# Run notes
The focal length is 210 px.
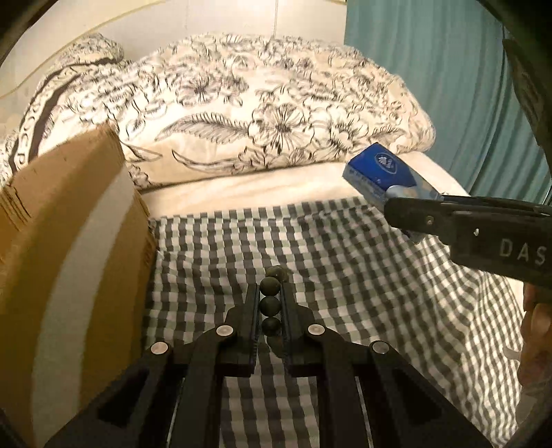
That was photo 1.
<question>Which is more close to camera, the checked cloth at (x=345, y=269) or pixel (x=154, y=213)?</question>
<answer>checked cloth at (x=345, y=269)</answer>
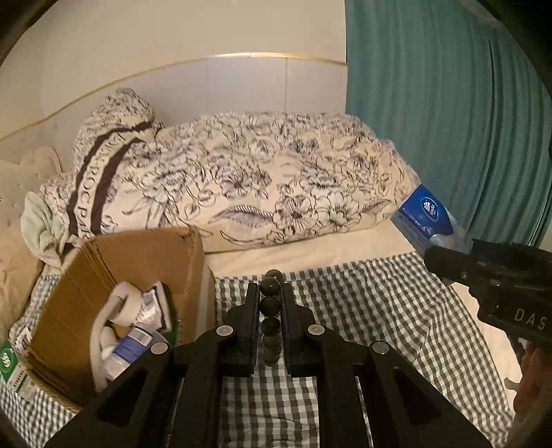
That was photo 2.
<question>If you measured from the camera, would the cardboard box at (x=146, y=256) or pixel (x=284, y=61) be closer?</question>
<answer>cardboard box at (x=146, y=256)</answer>
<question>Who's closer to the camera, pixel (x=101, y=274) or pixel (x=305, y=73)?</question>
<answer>pixel (x=101, y=274)</answer>
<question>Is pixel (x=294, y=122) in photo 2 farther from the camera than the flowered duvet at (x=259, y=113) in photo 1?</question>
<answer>yes</answer>
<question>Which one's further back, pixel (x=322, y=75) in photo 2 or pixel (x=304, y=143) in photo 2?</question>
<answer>pixel (x=322, y=75) in photo 2</answer>
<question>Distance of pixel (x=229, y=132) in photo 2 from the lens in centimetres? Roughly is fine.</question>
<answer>55</answer>
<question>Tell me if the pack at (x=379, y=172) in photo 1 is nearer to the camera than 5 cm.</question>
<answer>no</answer>
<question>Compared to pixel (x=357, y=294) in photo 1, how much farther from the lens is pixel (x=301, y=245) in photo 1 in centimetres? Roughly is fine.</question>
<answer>4</answer>
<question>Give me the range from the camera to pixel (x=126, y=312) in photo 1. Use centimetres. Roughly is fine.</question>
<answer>12</answer>
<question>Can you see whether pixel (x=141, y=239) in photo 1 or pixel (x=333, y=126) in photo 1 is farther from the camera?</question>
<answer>pixel (x=333, y=126) in photo 1</answer>
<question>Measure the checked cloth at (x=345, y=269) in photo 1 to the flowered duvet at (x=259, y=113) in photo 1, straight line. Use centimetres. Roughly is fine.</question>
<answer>25</answer>
